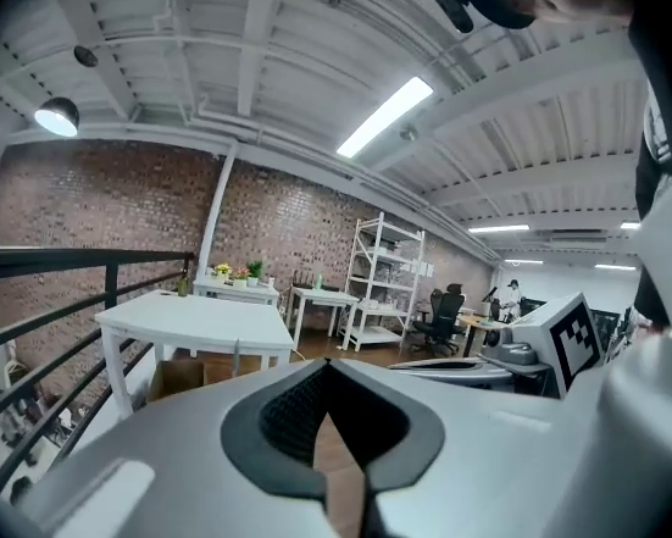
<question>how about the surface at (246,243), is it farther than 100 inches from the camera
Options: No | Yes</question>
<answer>No</answer>
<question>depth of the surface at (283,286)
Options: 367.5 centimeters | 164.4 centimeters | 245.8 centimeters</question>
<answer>245.8 centimeters</answer>
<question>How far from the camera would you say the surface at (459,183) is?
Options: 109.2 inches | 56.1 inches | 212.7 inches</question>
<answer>109.2 inches</answer>
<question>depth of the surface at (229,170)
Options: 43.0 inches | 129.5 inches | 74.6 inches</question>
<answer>74.6 inches</answer>
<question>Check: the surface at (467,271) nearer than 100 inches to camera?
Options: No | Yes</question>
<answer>No</answer>
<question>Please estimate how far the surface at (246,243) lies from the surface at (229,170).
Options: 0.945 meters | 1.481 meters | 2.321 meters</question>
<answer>0.945 meters</answer>
